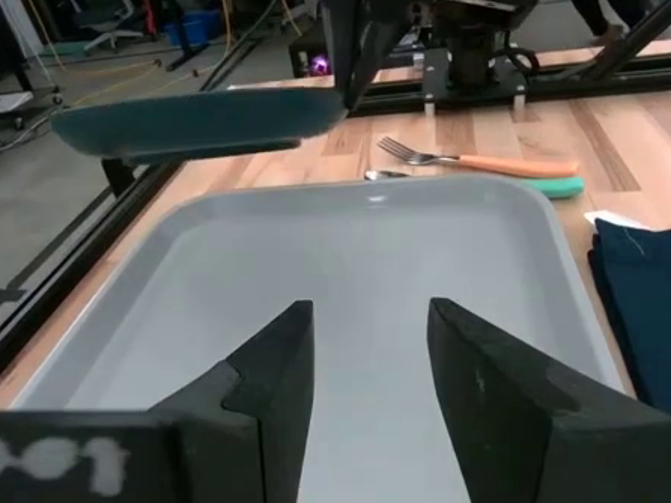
Input: What's the remaining forward stroke to the fork at (513,166)?
A) 54.1 cm
B) 36.8 cm
C) 79.7 cm
Output: B
Input: For alignment with the fork at (513,166), is a left correction of the hand required?
A) No
B) Yes
Output: A
Input: Tell me how much farther the gripper must advance to line up with the tray at (366,247).
A) 7.6 cm
B) 28.7 cm
C) 3.9 cm
D) 14.8 cm
Output: B
